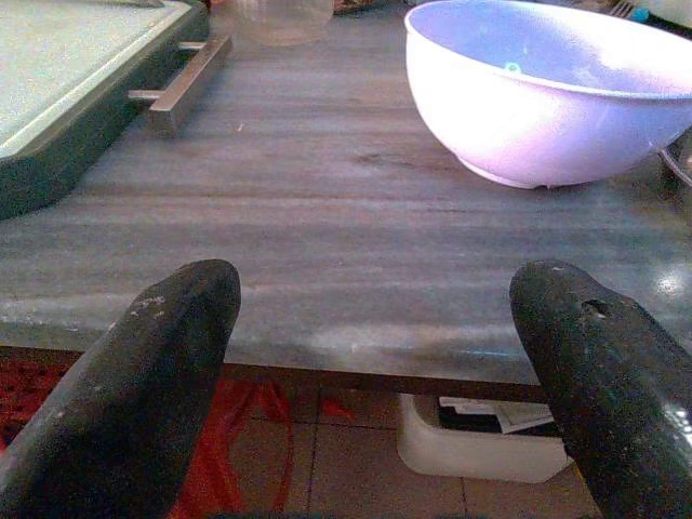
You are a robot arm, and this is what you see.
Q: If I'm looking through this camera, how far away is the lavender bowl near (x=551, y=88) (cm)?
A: 15.3 cm
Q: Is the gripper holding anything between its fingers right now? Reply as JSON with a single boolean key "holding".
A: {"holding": false}
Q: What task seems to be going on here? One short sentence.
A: The open gripper is over the edge of a counter, perhaps about to handle something on it, but the exact task isn't clear.
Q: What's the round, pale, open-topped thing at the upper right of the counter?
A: It's a large white or pale lavender bowl.
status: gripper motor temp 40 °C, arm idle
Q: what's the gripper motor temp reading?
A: 40 °C
